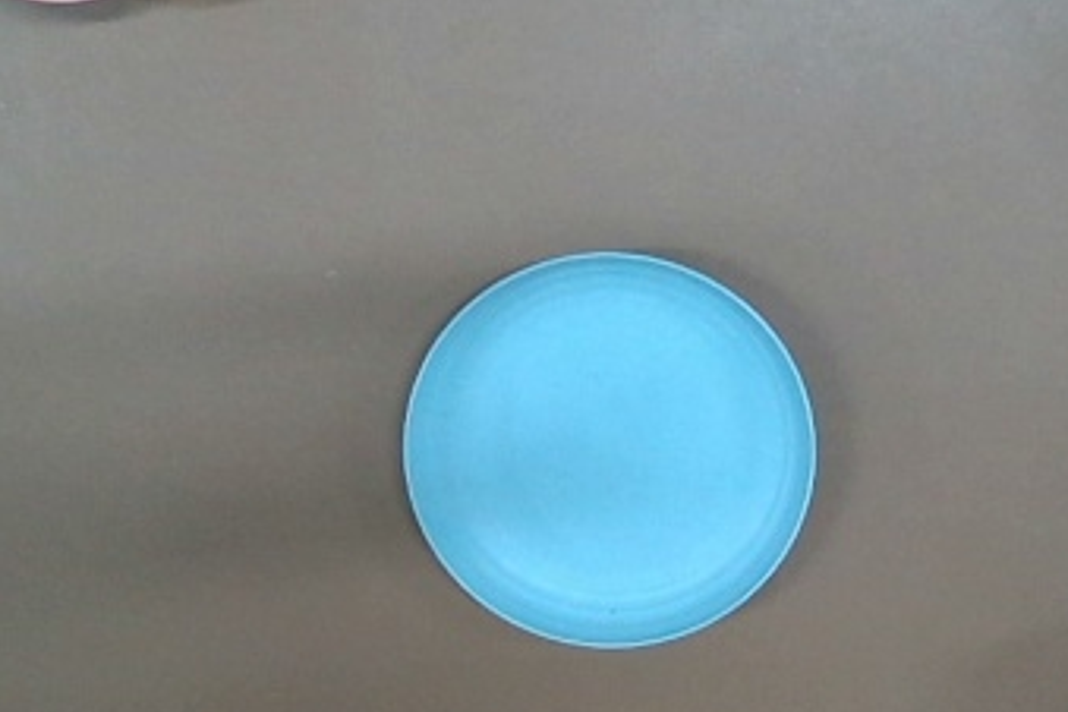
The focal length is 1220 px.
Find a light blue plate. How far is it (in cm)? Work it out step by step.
Location: (609, 430)
Opposite edges: (404, 450), (814, 450)
Size in the image = 814 - 404 = 410 px
Real size ≈ 20.1 cm
Distance from the camera = focal length · real size / size in the image = 1220 · 20.1 / 410 = 59.8 cm
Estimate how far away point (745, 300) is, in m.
0.594
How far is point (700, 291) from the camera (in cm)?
58.8
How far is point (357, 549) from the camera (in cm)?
62.6
